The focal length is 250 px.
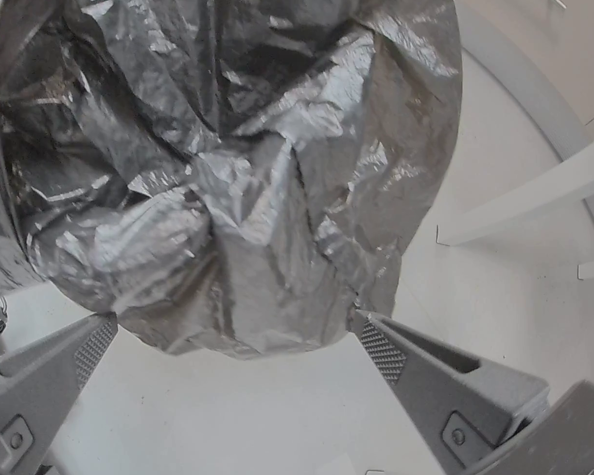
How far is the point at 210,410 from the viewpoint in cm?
27.2

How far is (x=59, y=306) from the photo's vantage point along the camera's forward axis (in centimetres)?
26.1

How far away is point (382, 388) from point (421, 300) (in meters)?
0.119

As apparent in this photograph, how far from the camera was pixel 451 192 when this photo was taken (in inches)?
13.94

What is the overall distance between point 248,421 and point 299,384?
0.254ft

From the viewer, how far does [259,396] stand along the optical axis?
0.283m

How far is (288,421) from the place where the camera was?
28.2 centimetres

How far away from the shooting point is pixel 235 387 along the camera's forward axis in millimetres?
281

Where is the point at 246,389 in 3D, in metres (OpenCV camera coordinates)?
(-0.051, 0.184, 0.282)

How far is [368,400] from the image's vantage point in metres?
0.298

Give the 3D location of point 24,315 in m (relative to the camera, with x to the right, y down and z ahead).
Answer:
(-0.402, 0.149, 0.241)

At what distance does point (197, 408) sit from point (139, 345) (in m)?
0.107

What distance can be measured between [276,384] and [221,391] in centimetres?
6.6

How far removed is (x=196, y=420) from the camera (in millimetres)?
268

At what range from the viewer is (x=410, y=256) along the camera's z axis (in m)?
0.331

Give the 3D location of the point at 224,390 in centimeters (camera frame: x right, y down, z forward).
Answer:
(-7.6, 18.8, 27.9)

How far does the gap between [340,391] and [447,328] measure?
0.160 metres
